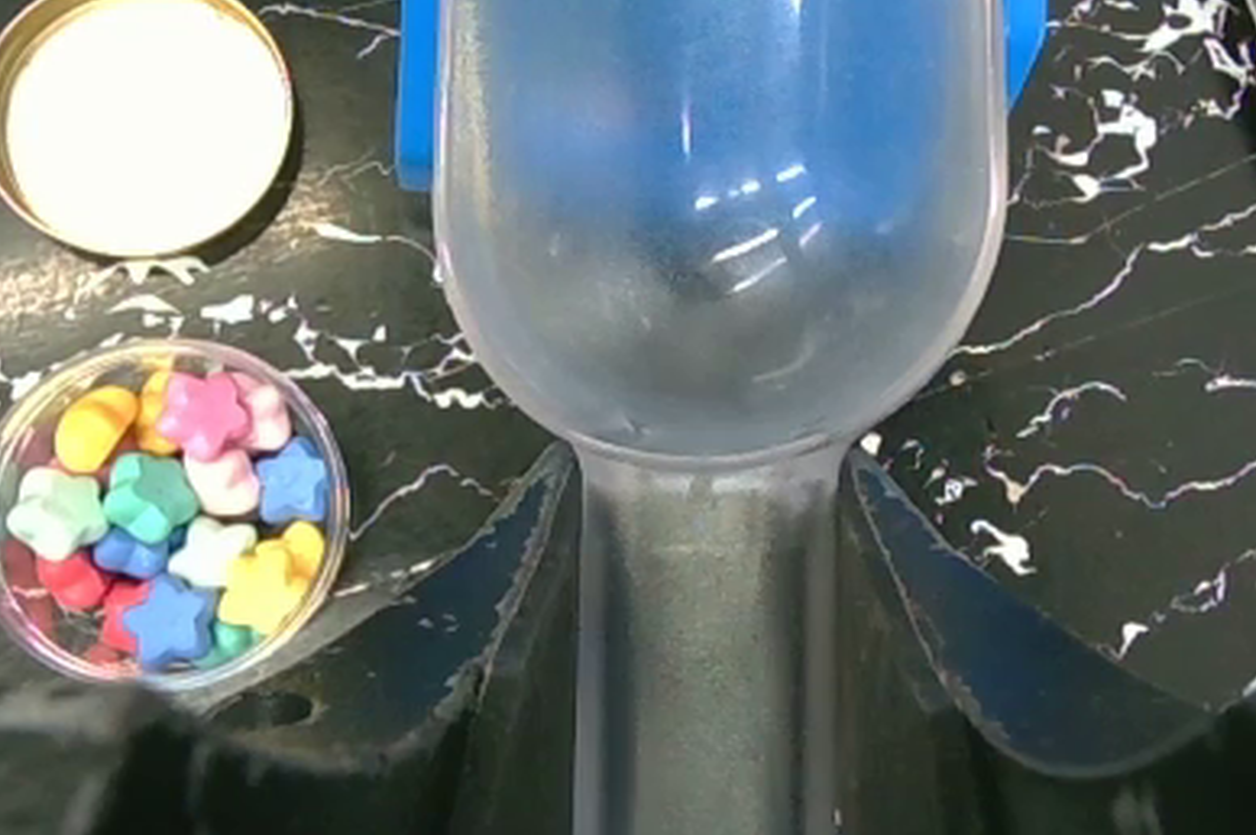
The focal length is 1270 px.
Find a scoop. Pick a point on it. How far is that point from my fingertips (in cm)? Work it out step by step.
Where the fingertips would meet: at (709, 474), depth: about 14.9 cm
Scoop: at (723, 189), depth: about 12.7 cm
Forward = object depth - fingertip depth = 12.7 - 14.9 = -2.2 cm
Right of the fingertips: about 0.2 cm
Down from the fingertips: about -3.1 cm
Straight-line distance = sqrt(forward^2 + right^2 + down^2) = sqrt((-2.2)^2 + 0.2^2 + (-3.1)^2) = 3.8 cm
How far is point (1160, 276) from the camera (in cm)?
42.7
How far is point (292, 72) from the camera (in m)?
0.382
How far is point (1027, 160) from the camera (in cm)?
42.6
